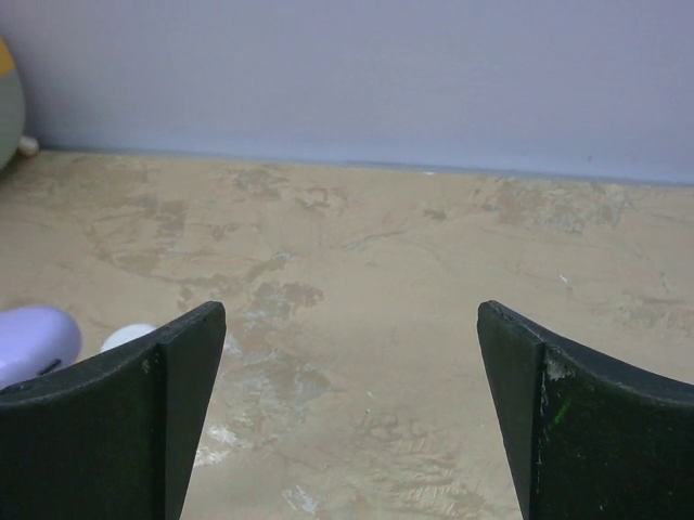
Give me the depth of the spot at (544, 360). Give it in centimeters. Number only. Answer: 9.9
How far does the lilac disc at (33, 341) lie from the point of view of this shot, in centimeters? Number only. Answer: 15.3
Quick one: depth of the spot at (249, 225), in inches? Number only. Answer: 17.0
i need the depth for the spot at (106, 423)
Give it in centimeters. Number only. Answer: 7.9
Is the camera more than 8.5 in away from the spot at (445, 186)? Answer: Yep
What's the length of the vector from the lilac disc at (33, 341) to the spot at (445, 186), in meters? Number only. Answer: 0.400
